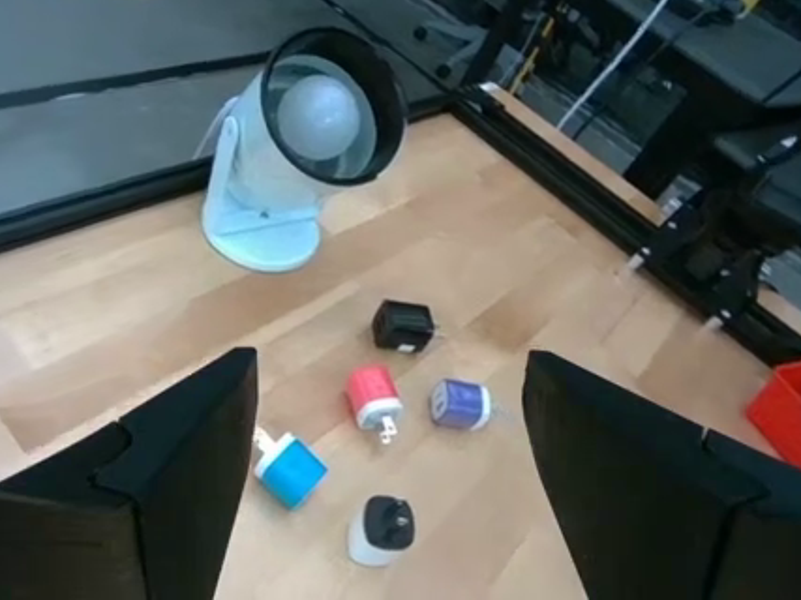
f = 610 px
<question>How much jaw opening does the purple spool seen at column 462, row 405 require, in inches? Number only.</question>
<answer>2</answer>
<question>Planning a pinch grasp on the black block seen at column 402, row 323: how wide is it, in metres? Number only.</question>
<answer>0.05</answer>
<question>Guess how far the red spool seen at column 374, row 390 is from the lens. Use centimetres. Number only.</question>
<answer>43</answer>
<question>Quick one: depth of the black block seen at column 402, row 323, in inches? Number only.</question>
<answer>19</answer>
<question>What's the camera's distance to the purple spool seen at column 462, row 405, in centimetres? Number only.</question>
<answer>45</answer>
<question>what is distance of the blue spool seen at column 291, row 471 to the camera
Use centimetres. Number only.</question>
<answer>36</answer>
